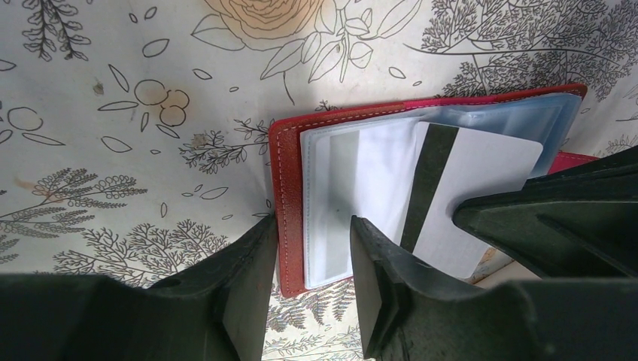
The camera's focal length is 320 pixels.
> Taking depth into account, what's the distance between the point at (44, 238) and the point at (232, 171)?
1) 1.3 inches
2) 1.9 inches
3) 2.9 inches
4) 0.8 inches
3
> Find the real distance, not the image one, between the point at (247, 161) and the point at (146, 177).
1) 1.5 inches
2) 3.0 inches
1
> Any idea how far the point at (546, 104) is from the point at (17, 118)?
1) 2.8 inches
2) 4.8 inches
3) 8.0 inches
3
